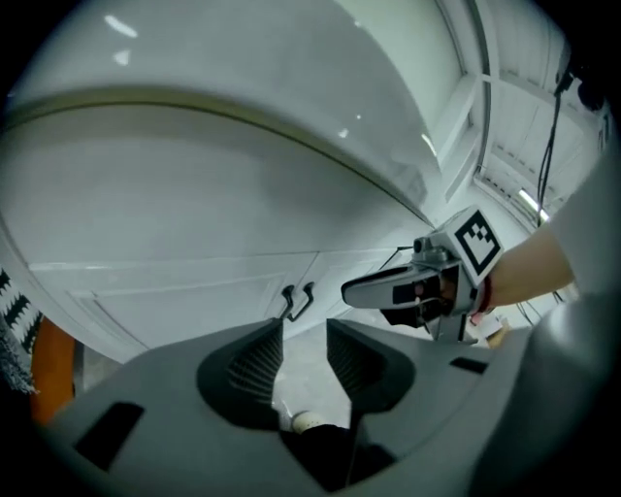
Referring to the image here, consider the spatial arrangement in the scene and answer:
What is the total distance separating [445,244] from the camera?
136mm

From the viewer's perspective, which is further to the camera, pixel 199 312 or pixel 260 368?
pixel 199 312

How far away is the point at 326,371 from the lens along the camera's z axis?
0.609m

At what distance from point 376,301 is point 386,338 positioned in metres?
0.085

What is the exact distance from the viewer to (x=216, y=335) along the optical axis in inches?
2.48

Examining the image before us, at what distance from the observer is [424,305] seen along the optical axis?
142 mm

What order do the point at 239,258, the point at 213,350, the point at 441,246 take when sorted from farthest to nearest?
1. the point at 441,246
2. the point at 239,258
3. the point at 213,350

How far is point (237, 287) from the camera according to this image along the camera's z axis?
5.19 inches

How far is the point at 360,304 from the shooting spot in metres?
0.149

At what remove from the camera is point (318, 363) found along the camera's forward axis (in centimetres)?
62.3

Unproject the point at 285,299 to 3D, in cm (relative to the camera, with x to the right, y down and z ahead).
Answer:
(-3.6, 7.7, 20.9)

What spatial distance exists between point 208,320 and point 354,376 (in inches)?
6.83

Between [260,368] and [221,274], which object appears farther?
[221,274]

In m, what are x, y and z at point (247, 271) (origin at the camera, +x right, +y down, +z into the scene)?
(-0.055, 0.021, 0.123)

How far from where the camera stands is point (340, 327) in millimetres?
85

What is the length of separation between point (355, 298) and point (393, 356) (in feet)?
0.350

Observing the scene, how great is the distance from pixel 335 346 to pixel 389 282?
85mm
